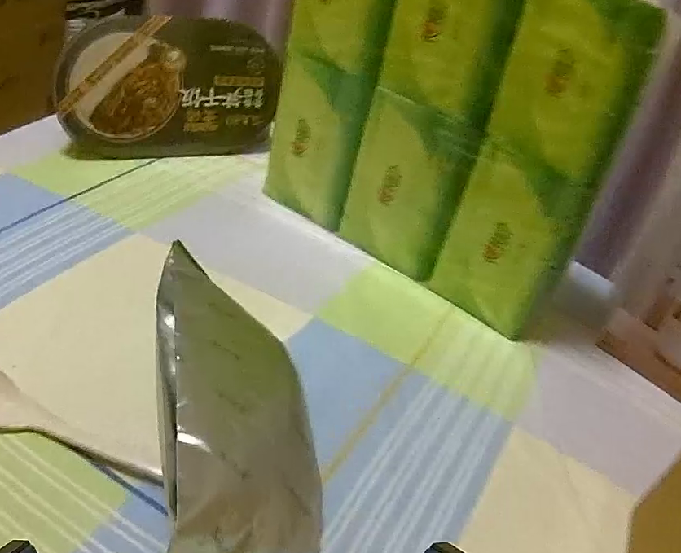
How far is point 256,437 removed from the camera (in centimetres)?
23.8

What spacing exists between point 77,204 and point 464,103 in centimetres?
29.0

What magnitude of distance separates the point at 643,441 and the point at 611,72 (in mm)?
247

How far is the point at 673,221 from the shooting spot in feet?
1.34

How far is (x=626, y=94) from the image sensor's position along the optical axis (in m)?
0.34

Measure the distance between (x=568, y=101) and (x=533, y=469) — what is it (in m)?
0.22

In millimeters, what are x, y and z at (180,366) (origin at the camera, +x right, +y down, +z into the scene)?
(-65, 36, 241)

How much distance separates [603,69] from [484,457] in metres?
0.24

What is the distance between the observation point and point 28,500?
0.23 meters

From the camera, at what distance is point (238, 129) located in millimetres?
559

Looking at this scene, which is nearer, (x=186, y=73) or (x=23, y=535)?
(x=23, y=535)

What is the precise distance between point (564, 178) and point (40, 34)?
116.6 centimetres

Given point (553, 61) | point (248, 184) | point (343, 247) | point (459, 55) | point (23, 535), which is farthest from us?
point (248, 184)

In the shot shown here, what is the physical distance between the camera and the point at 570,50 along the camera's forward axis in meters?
0.34

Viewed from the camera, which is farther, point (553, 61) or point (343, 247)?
point (343, 247)

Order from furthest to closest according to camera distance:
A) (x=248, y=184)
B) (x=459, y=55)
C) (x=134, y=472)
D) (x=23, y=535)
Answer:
1. (x=248, y=184)
2. (x=459, y=55)
3. (x=134, y=472)
4. (x=23, y=535)

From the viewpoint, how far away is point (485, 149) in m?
0.40

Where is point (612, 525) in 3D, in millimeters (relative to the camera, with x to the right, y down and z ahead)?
(168, 136, 317)

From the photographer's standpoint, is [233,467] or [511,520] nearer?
[233,467]

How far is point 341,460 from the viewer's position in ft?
0.99

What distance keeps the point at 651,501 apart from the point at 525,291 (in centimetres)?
16.7

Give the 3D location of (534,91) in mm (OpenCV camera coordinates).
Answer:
(125, -121, 366)

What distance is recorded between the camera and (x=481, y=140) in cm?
40.0
